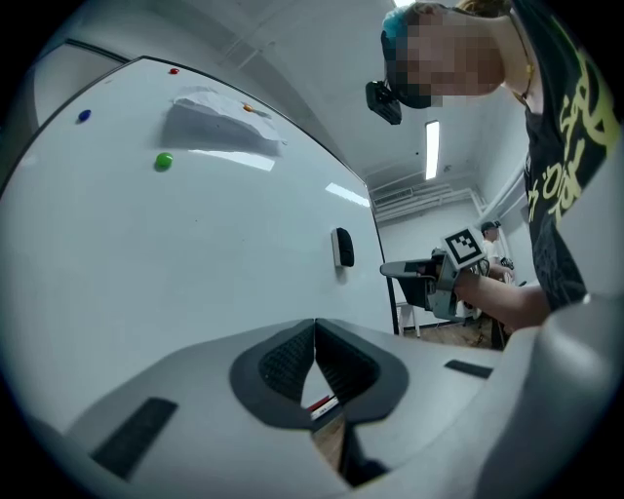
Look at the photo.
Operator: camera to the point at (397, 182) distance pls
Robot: 3.385m.
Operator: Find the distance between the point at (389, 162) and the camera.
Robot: 2.808m.
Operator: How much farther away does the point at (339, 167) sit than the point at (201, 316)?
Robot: 0.496m.
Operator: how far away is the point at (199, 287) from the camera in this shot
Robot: 0.160m.
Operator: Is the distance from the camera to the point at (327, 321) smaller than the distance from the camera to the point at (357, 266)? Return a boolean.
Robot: True
